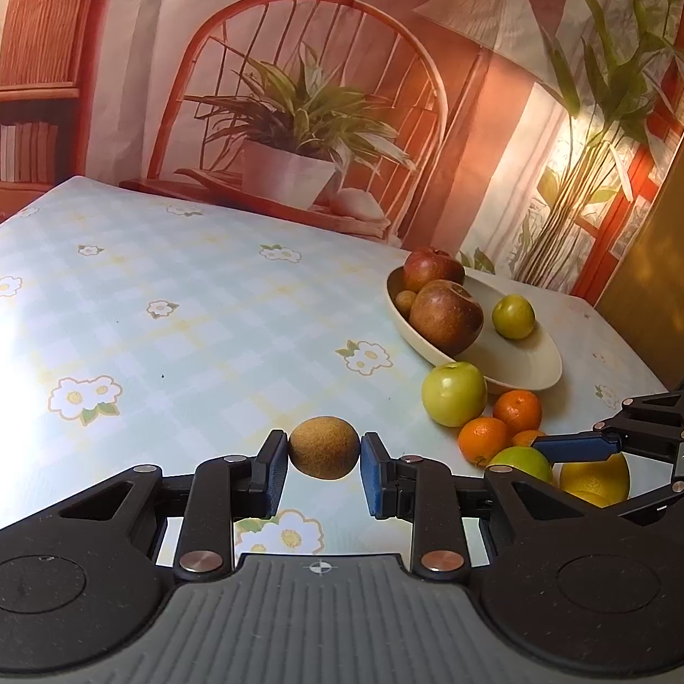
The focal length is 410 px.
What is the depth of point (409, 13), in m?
0.43
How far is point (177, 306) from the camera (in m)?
0.31
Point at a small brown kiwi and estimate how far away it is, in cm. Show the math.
Location: (324, 447)
Opposite edges: (324, 416), (324, 480)
Apparent size = 480 - 416 = 64 px
True size ≈ 2.4 cm
Depth = focal length * true size / apparent size = 410 * 2.4 / 64 = 15.4 cm
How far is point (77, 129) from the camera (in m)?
0.49
